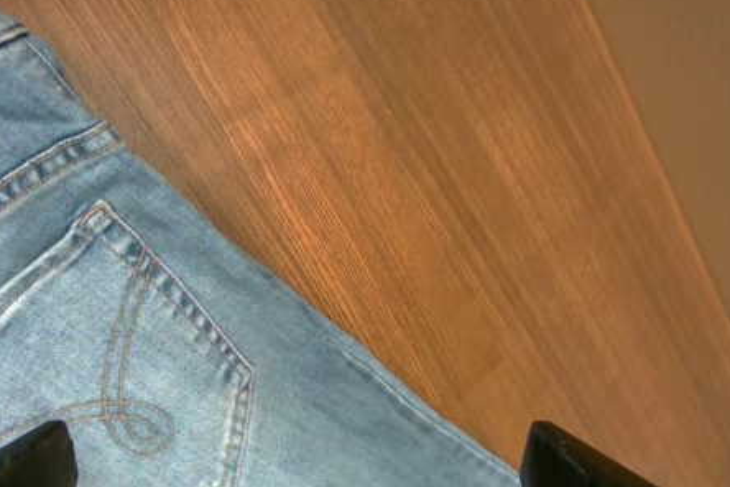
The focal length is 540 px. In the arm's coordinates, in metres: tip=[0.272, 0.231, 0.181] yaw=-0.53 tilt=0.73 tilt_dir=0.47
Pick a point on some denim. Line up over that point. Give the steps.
Denim: at (15, 292)
Where the gripper would land: (133, 373)
Error right in the picture ~ -0.056 m
Error up in the picture ~ 0.039 m
Picture right, in the arm's axes = (cos(yaw), sin(yaw)) = (cos(-0.53), sin(-0.53)) = (0.863, -0.506)
Picture up, in the arm's axes = (-sin(yaw), cos(yaw)) = (0.506, 0.863)
Move = error right * picture right + error up * picture up = -0.056 * (0.863, -0.506) + 0.039 * (0.506, 0.863) = (-0.029, 0.062) m
New position = tip + move = (0.272, 0.231) + (-0.029, 0.062) = (0.243, 0.293) m
Distance to move = sqrt((-0.029)**2 + 0.062**2) = 0.068 m
Already lined up (within 0.02 m)? 0.068 >= 0.02, so no
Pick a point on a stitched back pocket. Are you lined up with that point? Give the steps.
Stitched back pocket: at (92, 347)
Where the gripper would land: (133, 373)
Error right in the picture ~ -0.020 m
Error up in the picture ~ 0.013 m
Picture right, in the arm's axes = (cos(yaw), sin(yaw)) = (cos(-0.53), sin(-0.53)) = (0.863, -0.506)
Picture up, in the arm's axes = (-sin(yaw), cos(yaw)) = (0.506, 0.863)
Move = error right * picture right + error up * picture up = -0.020 * (0.863, -0.506) + 0.013 * (0.506, 0.863) = (-0.011, 0.021) m
New position = tip + move = (0.272, 0.231) + (-0.011, 0.021) = (0.261, 0.252) m
Distance to move = sqrt((-0.011)**2 + 0.021**2) = 0.024 m
Lined up (within 0.02 m)? 0.024 >= 0.02, so no
